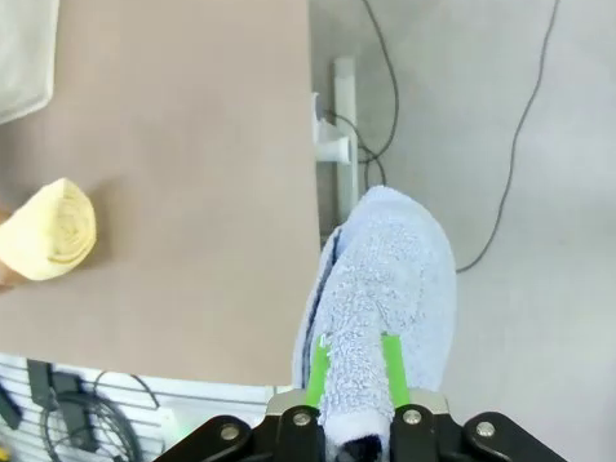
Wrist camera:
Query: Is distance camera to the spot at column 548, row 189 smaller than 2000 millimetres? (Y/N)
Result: Y
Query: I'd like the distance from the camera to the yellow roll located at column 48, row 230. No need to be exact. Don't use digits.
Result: four hundred twelve millimetres
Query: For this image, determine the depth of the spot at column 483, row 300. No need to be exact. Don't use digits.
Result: one thousand two hundred sixty-eight millimetres
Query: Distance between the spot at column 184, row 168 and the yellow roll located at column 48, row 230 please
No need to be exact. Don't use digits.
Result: one hundred fifty-one millimetres
